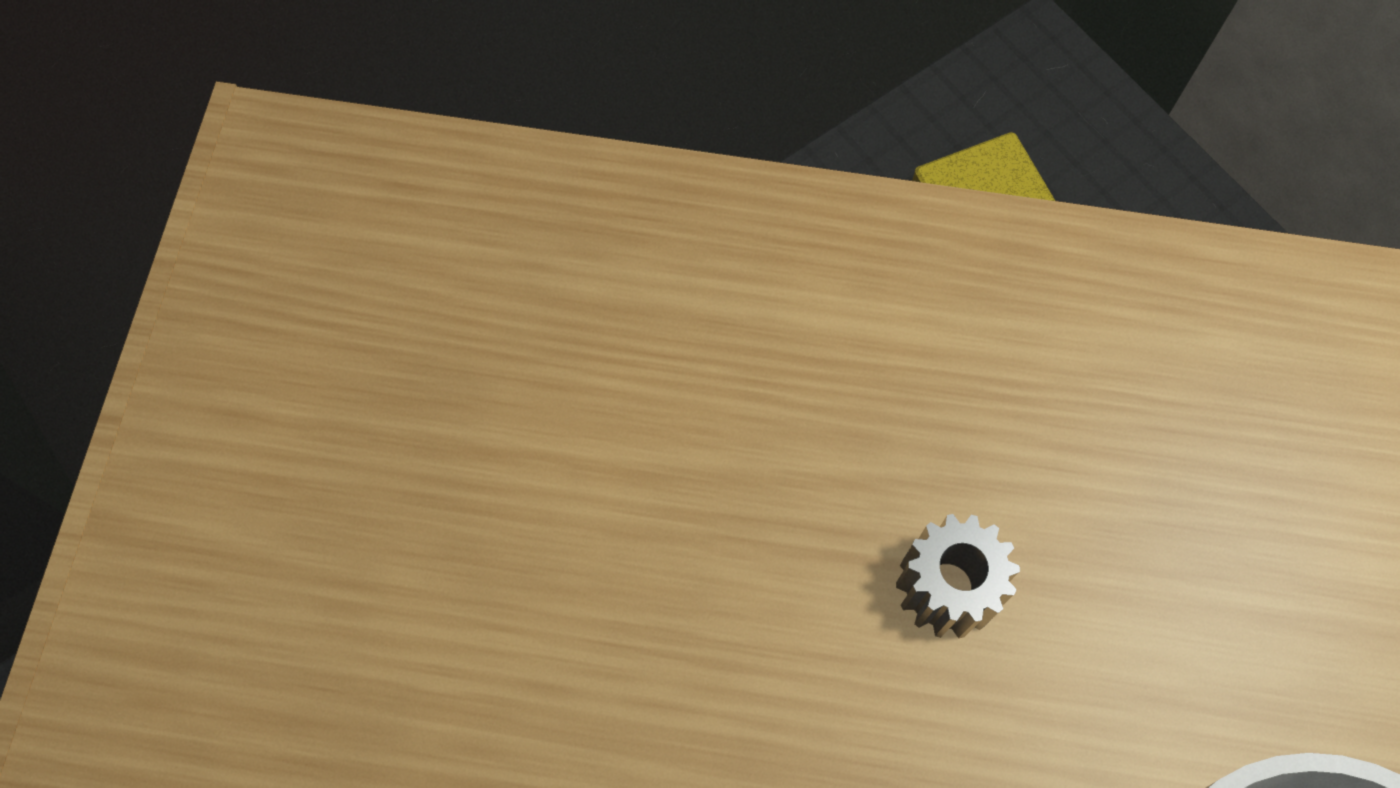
Query: Range to the gear at (966,556)? Measure in mm. Answer in JSON.
Result: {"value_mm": 329}
Query: For this image, determine the depth of point (886,74). Measure in mm. Answer in JSON.
Result: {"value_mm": 1760}
Query: What's the range from the camera to point (930,177)? Measure in mm. Answer in JSON.
Result: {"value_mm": 821}
Query: Give the depth of point (940,40) relative to the camera. Measure in mm. Answer in JSON.
Result: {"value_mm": 1780}
